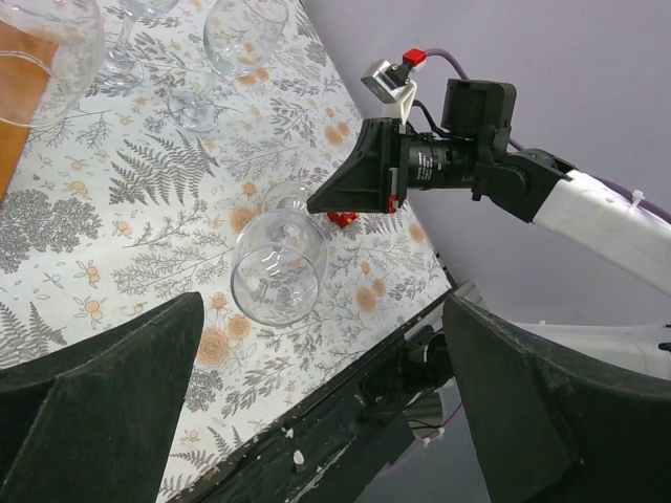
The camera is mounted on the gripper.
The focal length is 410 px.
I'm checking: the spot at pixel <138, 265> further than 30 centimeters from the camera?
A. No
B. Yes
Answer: B.
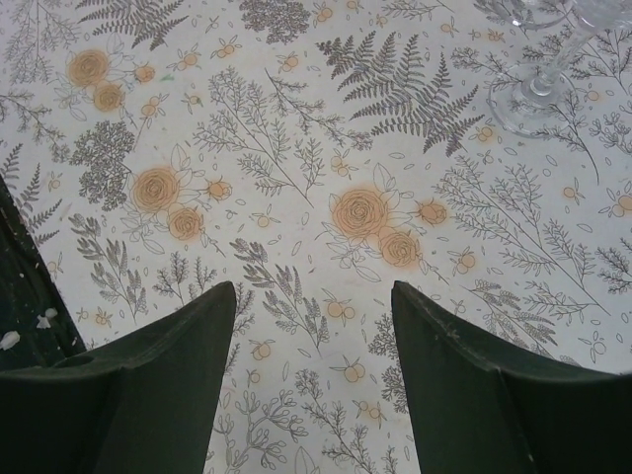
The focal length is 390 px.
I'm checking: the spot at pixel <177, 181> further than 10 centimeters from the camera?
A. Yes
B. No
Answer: A.
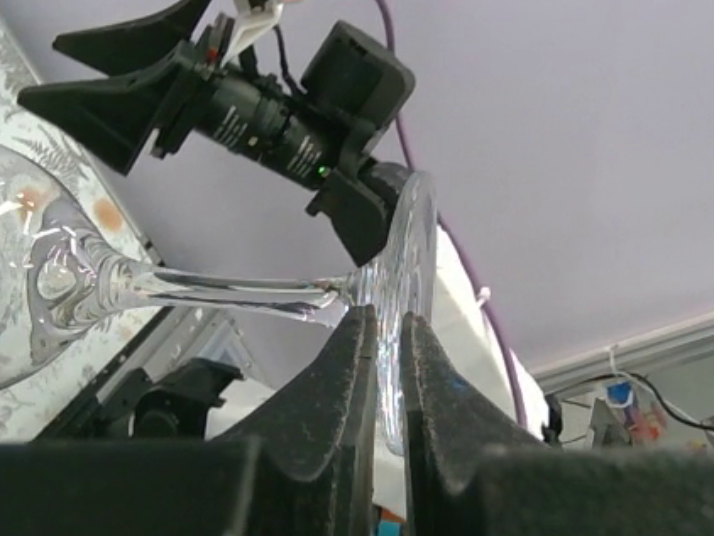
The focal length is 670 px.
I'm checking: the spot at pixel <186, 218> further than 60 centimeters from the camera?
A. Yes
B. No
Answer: A.
